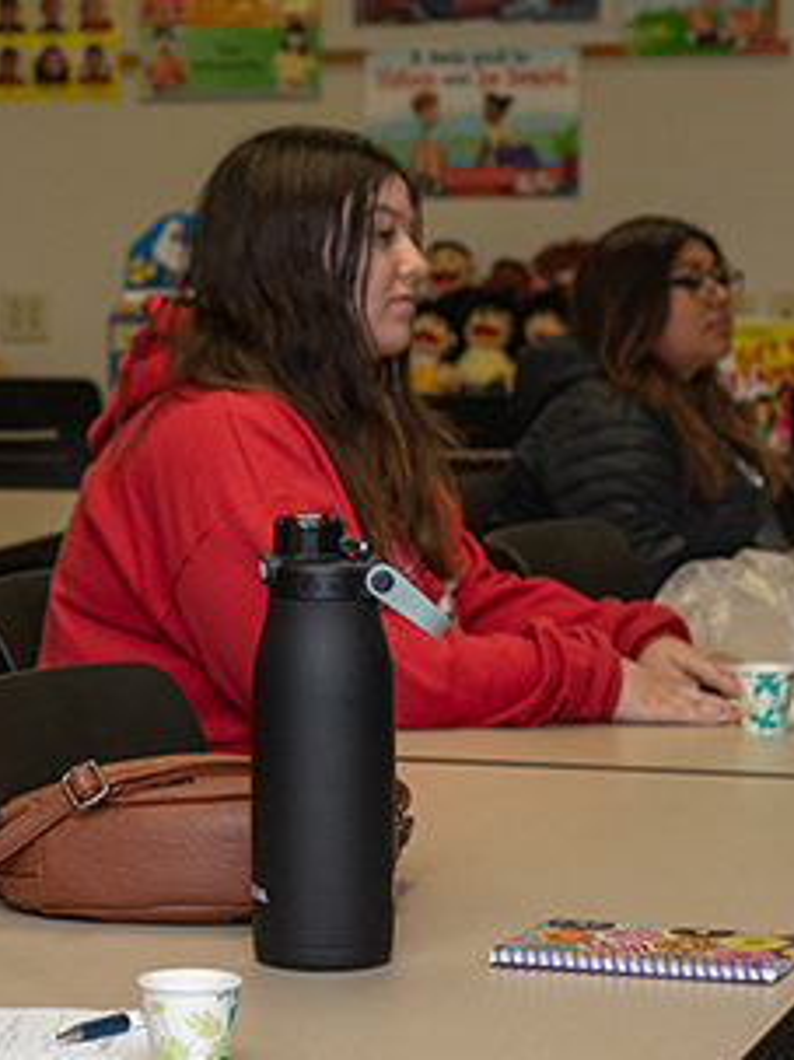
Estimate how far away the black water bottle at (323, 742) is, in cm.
129.7
